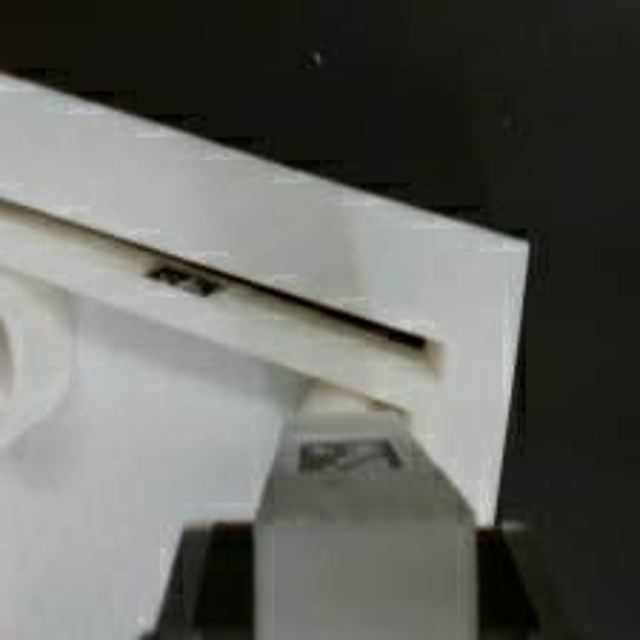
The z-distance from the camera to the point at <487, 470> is 131 mm.
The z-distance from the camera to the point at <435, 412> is 131 mm.
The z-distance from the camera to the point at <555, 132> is 150 mm.
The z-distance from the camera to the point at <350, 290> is 129 mm.
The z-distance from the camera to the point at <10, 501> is 168 mm.
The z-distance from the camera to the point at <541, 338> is 155 mm.
